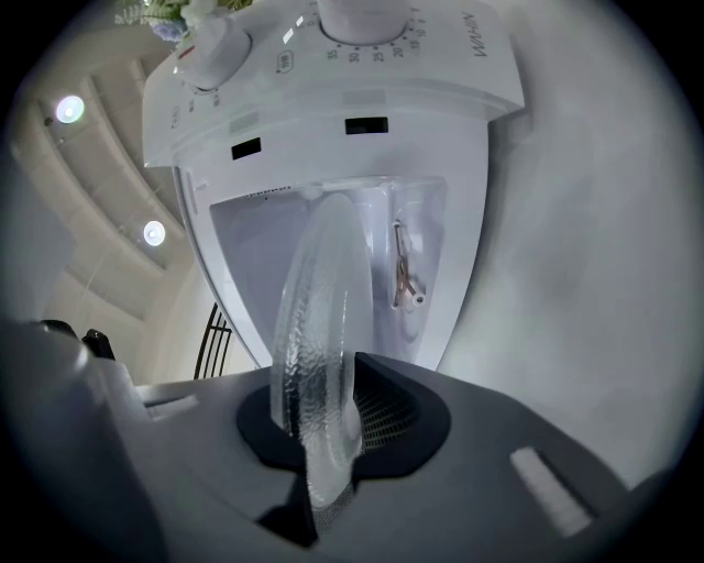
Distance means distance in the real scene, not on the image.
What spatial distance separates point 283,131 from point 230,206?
0.267 feet

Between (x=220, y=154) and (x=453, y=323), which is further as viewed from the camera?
(x=453, y=323)

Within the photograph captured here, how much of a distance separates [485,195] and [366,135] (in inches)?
3.49

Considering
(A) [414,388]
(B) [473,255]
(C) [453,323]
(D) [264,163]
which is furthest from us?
(C) [453,323]

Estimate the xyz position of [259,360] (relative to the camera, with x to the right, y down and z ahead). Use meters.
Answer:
(-0.122, 0.110, 0.187)

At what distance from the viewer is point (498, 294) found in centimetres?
11.4

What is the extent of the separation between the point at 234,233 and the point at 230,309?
78 millimetres

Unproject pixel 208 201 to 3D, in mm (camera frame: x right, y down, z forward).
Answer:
(-112, -58, 99)

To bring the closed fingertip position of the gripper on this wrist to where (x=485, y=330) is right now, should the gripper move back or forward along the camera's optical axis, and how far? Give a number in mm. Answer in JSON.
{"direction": "forward", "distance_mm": 23}

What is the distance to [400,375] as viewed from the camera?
77 mm

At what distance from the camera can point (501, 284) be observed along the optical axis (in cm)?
11.1

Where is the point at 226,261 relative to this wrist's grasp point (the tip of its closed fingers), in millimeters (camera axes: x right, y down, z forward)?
(-103, -66, 17)

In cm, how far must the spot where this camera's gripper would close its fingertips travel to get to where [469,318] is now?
14.1

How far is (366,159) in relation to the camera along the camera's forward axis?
8.8 cm

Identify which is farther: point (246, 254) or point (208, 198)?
point (246, 254)

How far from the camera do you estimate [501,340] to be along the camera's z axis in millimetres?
109

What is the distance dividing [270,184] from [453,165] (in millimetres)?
120

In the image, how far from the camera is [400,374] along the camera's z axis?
0.078 metres

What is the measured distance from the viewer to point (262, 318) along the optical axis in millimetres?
170

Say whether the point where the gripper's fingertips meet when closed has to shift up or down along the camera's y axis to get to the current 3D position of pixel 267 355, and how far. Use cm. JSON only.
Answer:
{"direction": "down", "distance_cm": 4.5}

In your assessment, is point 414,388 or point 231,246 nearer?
point 414,388

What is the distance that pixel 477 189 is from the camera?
8.9 centimetres

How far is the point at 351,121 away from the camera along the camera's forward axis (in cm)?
7.7

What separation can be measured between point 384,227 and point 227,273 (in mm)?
320

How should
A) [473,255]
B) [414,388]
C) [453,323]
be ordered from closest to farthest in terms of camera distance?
[414,388], [473,255], [453,323]

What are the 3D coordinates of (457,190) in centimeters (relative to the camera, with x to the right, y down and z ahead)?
(6.9, -5.6, 9.2)
